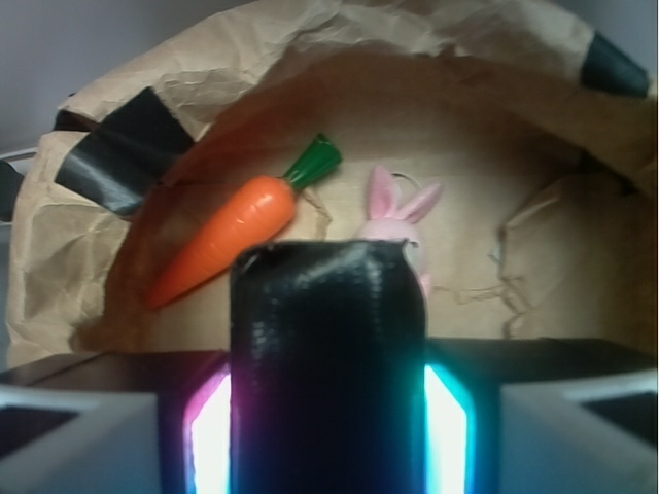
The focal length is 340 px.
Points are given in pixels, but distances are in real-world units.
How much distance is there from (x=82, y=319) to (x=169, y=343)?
10.5 cm

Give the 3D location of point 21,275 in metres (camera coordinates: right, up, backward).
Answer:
(-0.076, -0.006, -0.083)

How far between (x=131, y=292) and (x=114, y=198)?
0.109 metres

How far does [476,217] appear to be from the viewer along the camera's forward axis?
0.605ft

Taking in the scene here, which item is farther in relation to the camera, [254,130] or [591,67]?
[254,130]

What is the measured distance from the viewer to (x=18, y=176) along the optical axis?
0.213 meters

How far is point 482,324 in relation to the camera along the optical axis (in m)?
0.181

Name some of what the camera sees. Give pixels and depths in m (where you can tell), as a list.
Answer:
- pink plush bunny (397, 217): 0.175 m
- black box (327, 350)
- orange toy carrot (232, 236): 0.170 m

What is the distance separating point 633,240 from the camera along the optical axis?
161 mm

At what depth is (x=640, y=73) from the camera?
75 millimetres

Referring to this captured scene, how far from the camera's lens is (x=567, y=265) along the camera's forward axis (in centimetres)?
17.6

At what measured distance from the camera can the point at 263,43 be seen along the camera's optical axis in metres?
0.103

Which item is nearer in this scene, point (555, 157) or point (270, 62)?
point (270, 62)

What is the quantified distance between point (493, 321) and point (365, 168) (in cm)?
10.9

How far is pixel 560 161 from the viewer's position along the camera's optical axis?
180 mm

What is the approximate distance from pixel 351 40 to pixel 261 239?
100mm

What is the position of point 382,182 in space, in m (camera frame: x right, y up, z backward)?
(0.034, 0.034, -0.167)

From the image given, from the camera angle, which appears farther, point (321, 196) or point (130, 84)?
point (321, 196)
